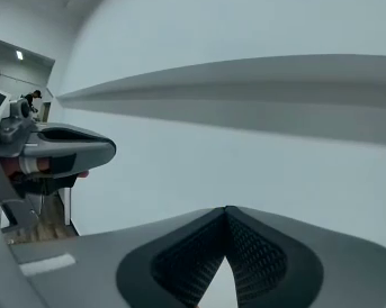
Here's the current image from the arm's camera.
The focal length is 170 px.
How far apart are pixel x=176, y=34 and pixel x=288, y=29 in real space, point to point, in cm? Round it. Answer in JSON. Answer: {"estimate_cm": 41}
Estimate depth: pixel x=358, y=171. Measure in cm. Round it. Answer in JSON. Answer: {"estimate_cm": 31}
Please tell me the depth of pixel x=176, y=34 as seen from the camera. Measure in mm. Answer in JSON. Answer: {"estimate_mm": 527}
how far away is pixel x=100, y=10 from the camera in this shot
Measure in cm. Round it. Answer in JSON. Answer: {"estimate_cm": 155}
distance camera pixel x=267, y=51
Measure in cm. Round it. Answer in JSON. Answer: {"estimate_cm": 31}
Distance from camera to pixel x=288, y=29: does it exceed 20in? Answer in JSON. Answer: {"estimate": false}
